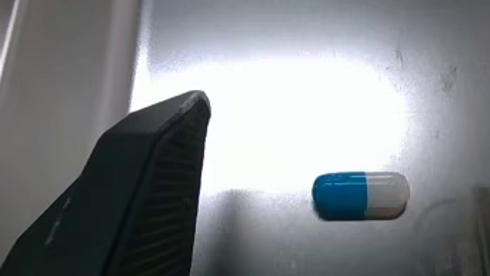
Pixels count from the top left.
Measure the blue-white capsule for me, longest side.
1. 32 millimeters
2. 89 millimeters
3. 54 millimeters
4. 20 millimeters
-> 4.
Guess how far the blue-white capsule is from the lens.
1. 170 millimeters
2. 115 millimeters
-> 2.
